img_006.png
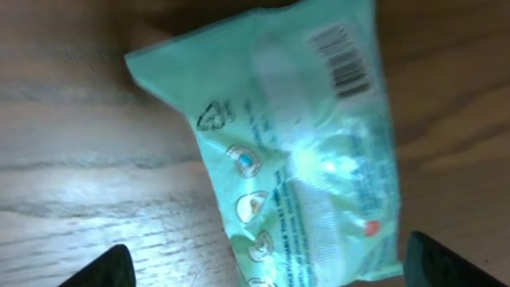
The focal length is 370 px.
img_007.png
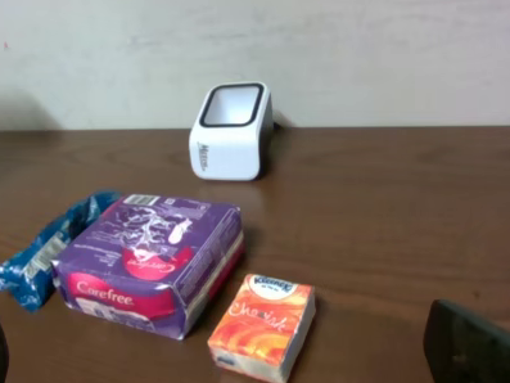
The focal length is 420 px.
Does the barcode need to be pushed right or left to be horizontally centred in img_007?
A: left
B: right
B
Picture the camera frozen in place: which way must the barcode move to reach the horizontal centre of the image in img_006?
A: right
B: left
B
